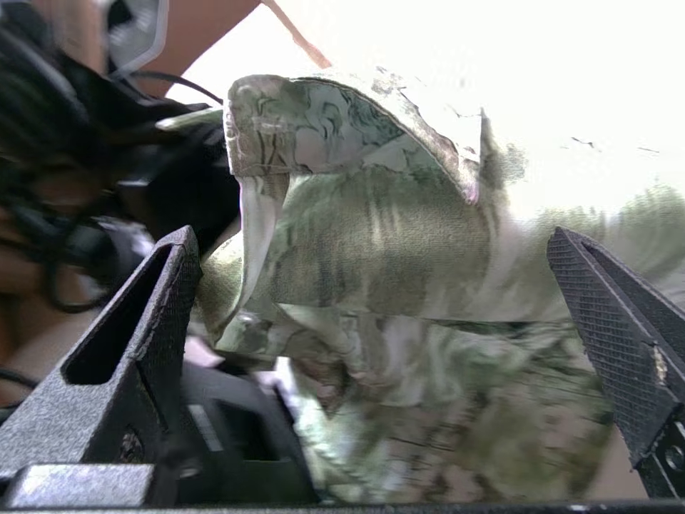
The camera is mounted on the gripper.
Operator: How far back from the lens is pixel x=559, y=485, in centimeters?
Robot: 42.6
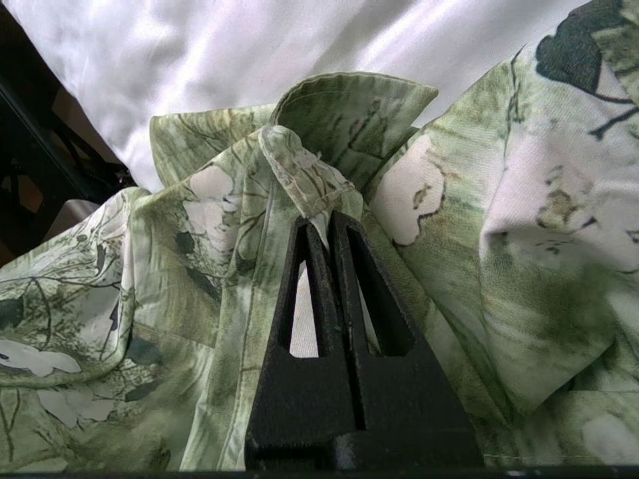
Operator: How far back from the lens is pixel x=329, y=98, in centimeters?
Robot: 13.4
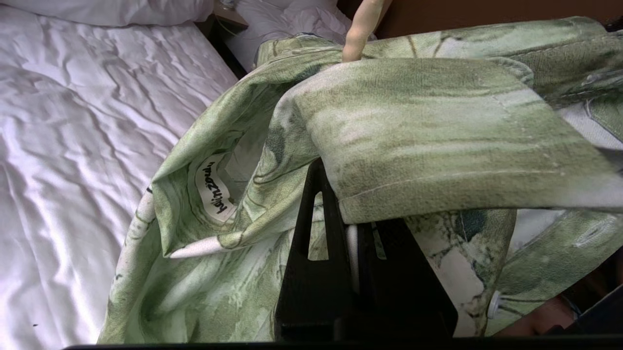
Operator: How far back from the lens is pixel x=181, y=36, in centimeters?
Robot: 96.2
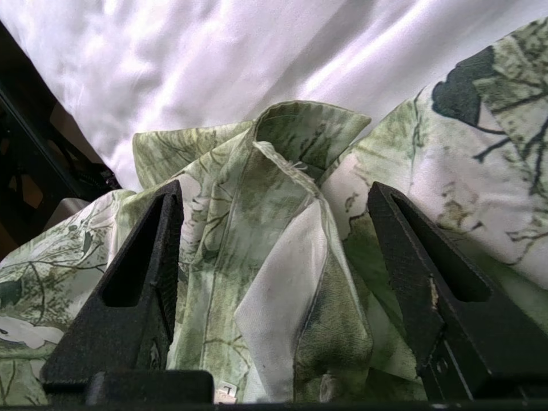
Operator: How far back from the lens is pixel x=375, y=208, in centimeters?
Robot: 12.2
